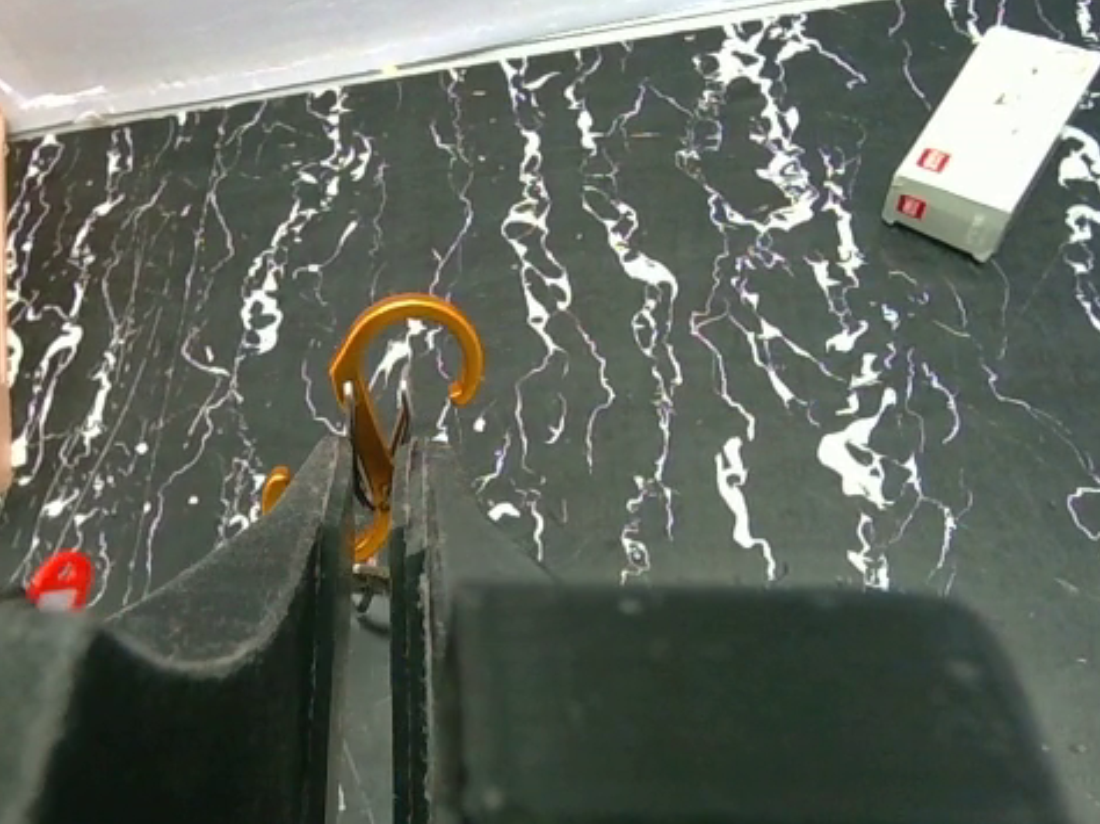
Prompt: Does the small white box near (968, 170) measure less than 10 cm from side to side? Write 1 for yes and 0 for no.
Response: 1

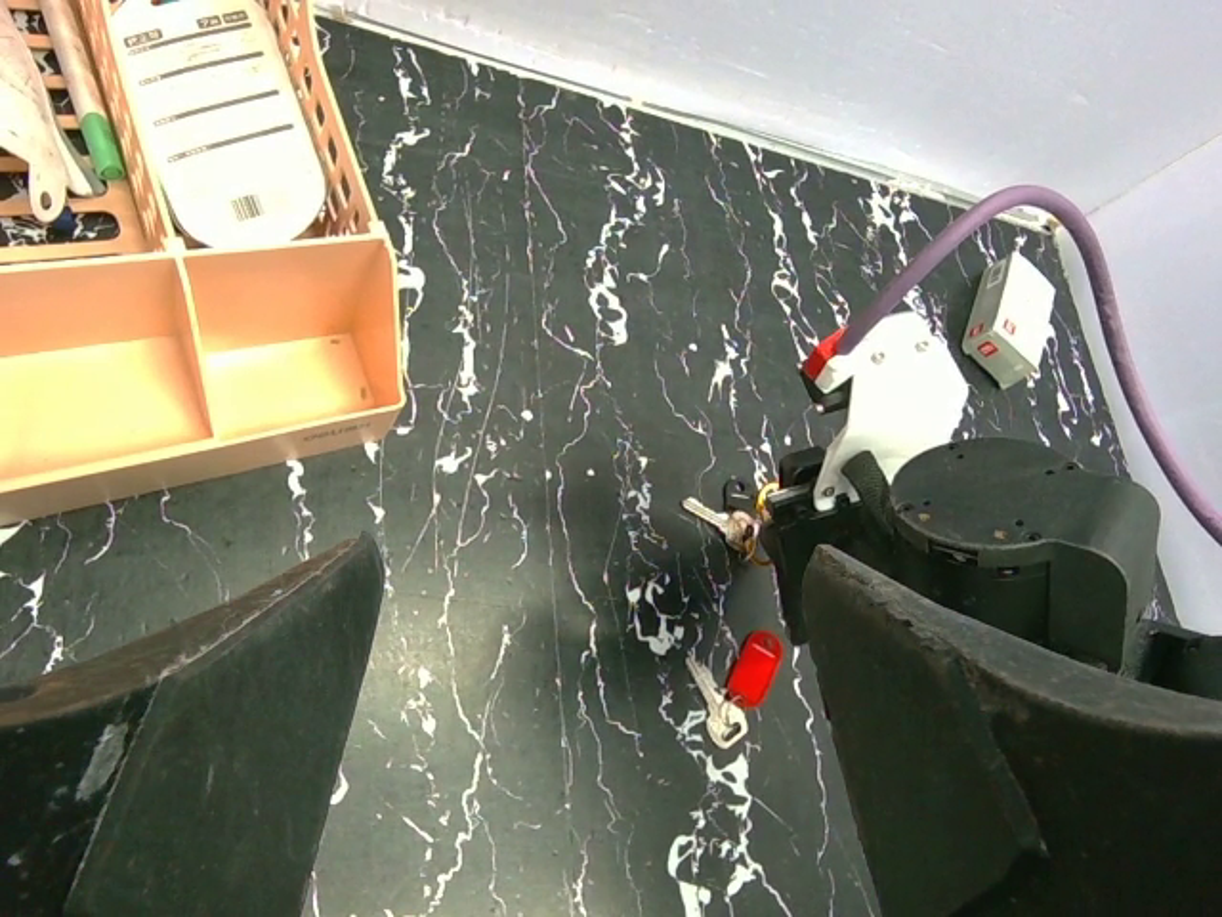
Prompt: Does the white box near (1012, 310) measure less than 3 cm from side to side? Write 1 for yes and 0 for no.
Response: 0

